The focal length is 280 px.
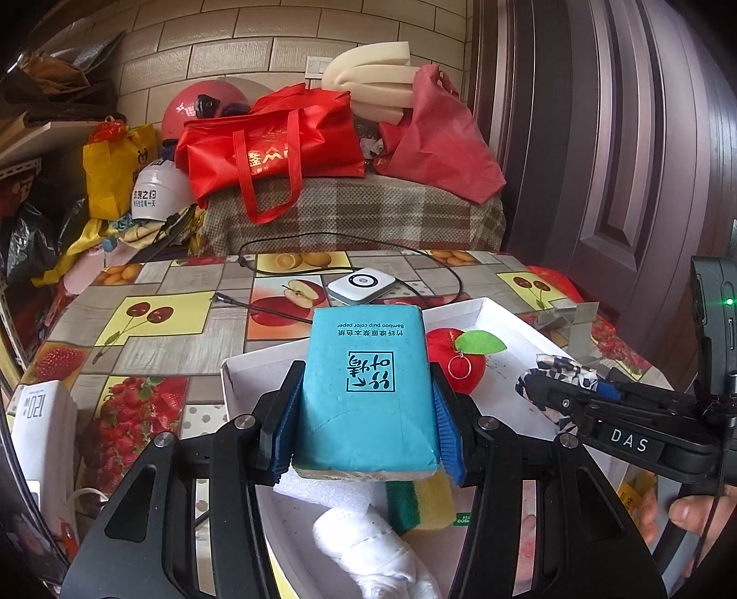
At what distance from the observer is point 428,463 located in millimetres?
79

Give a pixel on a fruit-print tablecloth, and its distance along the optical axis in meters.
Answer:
[152, 318], 0.284 meters

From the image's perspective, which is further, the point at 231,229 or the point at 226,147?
the point at 231,229

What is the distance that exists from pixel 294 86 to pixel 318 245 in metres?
0.374

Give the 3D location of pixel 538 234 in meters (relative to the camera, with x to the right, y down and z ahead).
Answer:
(0.504, -0.197, 0.699)

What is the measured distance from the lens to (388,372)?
0.100 metres

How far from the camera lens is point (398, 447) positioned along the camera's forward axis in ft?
0.272

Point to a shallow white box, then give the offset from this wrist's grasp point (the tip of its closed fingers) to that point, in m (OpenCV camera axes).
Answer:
(507,314), offset (0.164, -0.021, 0.167)

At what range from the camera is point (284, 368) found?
0.217 metres

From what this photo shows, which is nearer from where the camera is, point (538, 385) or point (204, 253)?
point (538, 385)

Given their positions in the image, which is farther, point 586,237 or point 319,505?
point 586,237

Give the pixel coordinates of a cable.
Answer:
[346,269]

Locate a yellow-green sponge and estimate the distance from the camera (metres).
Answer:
[424, 502], 0.116 metres

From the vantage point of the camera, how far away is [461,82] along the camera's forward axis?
735 millimetres

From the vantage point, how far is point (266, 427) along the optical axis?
7.3 centimetres

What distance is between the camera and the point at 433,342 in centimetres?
22.8

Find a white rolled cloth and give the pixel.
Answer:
(373, 549)

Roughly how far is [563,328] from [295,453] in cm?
35.6

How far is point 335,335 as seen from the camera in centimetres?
11.1

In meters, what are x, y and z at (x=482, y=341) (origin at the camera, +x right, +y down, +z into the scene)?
(0.097, 0.032, 0.220)

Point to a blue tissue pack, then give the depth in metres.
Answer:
(366, 392), 0.095 metres

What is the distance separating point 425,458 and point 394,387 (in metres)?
0.028

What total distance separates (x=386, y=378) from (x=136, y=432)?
214mm
